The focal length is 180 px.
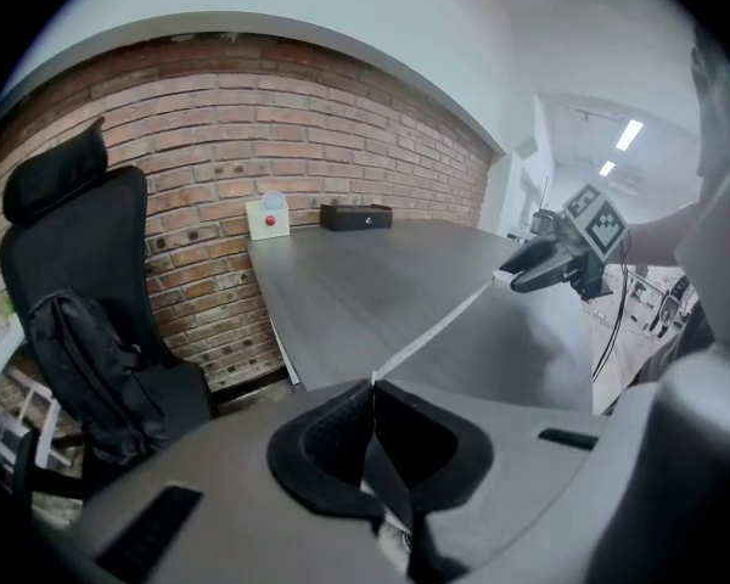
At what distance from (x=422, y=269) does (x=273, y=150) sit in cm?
59.1

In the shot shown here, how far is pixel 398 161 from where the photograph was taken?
755 mm

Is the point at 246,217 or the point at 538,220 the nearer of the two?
the point at 246,217

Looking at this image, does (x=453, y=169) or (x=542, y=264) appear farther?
(x=453, y=169)

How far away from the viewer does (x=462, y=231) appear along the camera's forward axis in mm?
809

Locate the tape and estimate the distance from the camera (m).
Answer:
[433,329], 0.200 m

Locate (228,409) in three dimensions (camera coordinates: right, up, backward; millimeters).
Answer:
(-683, -578, -703)

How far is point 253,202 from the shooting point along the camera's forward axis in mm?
453

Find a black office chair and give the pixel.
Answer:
[97, 246]

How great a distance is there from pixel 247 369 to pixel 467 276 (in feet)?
3.117

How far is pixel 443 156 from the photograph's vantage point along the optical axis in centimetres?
90.1

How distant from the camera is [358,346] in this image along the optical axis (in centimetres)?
17.5

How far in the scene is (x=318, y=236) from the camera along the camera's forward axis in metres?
0.526

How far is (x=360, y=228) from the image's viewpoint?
62.6 cm

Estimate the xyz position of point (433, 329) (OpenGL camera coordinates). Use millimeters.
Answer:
(79, -43, -200)

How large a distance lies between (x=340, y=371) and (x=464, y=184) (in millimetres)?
1518

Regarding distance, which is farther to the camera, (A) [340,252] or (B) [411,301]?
(A) [340,252]

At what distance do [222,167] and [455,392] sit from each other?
731 millimetres

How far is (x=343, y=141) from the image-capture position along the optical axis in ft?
1.909
